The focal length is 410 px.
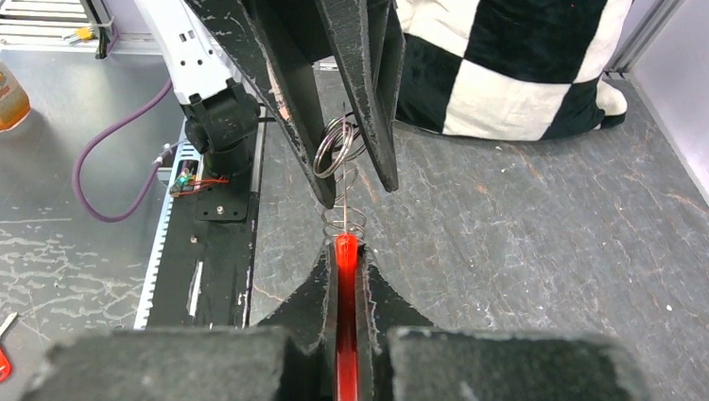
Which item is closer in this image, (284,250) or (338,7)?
(338,7)

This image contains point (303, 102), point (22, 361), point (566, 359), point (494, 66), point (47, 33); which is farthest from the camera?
point (47, 33)

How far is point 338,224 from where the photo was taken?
570mm

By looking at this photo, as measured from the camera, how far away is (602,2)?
1.640 ft

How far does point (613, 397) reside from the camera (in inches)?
1.17

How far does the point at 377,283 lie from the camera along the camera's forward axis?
105mm

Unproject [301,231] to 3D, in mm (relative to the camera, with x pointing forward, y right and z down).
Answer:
(559, -73, 43)

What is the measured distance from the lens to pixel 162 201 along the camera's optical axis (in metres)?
0.566

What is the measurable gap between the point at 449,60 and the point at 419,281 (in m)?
0.317

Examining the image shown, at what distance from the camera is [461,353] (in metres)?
0.032

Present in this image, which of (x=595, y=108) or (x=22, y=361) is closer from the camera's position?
(x=22, y=361)

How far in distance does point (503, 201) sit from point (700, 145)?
38.1cm

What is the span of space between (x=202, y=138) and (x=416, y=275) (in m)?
0.319

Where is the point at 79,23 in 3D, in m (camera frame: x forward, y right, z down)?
(0.763, -0.514, -0.332)

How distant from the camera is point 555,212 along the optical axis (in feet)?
2.006

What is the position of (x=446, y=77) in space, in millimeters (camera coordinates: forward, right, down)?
(605, 136, -181)

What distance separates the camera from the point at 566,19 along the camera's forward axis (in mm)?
509

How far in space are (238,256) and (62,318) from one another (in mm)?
208

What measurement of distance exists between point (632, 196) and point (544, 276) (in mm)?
232

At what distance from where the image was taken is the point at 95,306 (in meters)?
0.477

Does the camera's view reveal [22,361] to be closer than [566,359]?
No

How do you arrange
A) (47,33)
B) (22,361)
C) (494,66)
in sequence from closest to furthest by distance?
(22,361) < (494,66) < (47,33)

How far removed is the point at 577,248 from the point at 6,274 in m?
0.746
